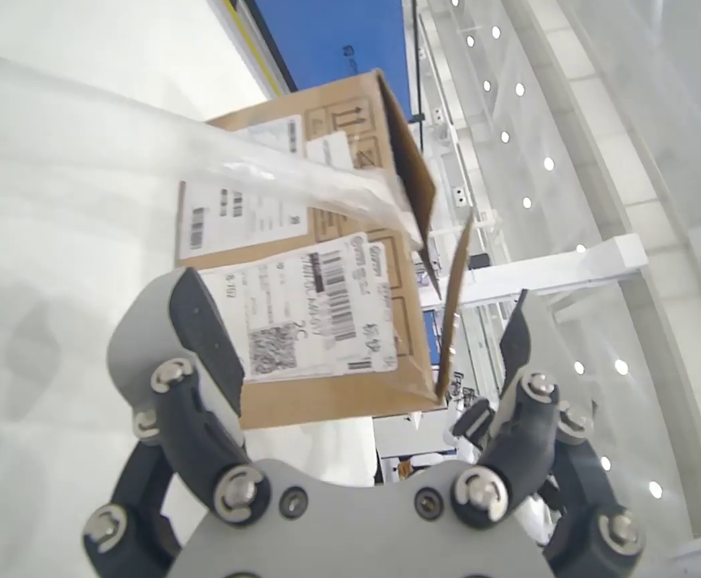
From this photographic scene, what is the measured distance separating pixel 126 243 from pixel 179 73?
17.2cm

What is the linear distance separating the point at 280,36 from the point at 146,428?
8.859ft

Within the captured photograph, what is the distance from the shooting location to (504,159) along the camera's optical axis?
6.741 meters

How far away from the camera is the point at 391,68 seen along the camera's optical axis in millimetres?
2376

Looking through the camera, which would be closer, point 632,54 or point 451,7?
point 632,54

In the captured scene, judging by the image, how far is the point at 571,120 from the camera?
5.488 meters

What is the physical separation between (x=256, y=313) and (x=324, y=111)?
0.153 metres

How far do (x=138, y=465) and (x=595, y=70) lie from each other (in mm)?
7769

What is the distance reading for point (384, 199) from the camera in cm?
18.6

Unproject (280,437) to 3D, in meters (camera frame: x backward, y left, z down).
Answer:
(-0.341, 0.073, 0.155)

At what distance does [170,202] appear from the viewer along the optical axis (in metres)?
0.234

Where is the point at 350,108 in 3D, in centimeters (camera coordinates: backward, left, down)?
(-22.5, 0.0, -13.0)

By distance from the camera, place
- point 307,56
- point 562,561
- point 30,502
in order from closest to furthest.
point 562,561 < point 30,502 < point 307,56

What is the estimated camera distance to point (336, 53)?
2233mm

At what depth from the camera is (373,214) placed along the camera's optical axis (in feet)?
0.618

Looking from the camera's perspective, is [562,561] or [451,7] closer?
[562,561]

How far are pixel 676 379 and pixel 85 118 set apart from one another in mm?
7300

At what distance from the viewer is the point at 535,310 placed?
0.104 m

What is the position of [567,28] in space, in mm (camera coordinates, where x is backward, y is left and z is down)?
(-5252, -3981, -4804)

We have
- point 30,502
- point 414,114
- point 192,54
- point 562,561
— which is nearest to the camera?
point 562,561

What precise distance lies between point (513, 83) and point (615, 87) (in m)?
1.916

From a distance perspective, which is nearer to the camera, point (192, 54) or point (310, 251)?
point (310, 251)

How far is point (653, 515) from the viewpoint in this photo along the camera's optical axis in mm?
4767
